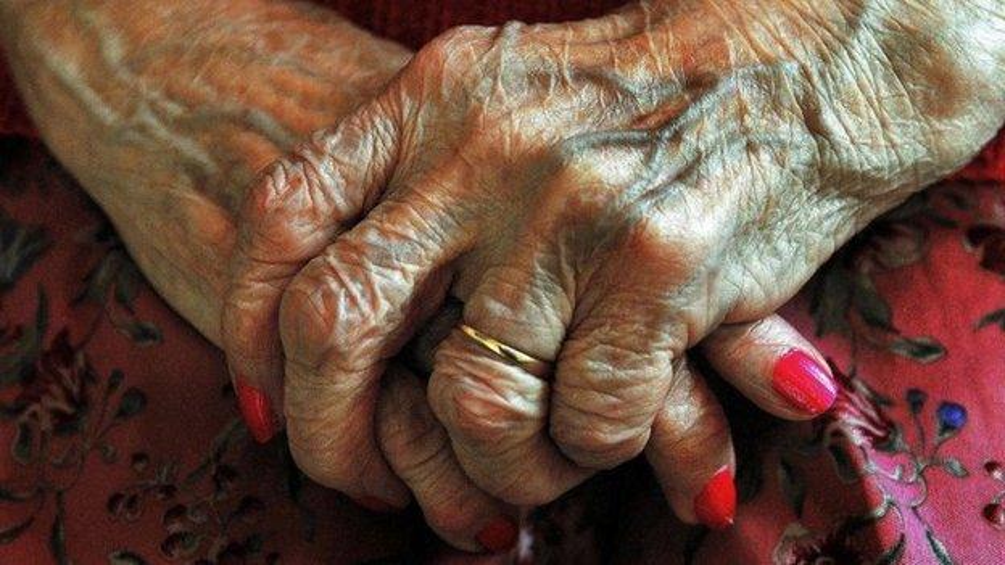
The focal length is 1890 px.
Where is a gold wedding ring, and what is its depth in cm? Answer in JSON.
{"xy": [508, 353], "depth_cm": 38.1}
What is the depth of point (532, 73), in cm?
40.0
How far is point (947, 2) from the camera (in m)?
0.41
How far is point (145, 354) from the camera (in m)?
0.45
